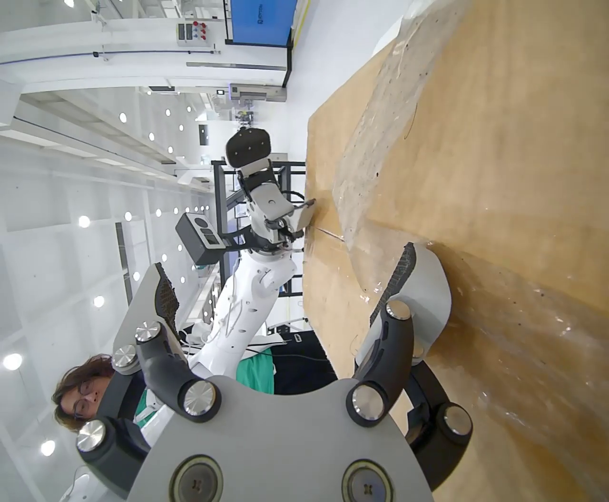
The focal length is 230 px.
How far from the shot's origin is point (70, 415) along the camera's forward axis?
28.17 inches

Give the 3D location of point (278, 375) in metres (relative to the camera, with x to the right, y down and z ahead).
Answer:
(-0.033, 0.445, 0.787)

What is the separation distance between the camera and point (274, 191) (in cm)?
29.6

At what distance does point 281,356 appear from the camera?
824mm

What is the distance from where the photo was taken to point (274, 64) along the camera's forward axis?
3.543m

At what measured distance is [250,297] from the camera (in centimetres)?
39.8

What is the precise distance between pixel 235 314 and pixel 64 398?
79.7cm

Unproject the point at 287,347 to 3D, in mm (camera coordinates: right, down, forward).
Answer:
(-6, 377, 853)

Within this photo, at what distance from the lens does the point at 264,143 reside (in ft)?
0.893

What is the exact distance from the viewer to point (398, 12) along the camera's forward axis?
3.944 feet

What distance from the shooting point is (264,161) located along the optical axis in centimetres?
28.4

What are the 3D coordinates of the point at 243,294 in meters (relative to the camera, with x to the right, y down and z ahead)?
(-0.078, 0.085, 0.399)

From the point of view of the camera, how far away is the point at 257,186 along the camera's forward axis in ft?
0.963
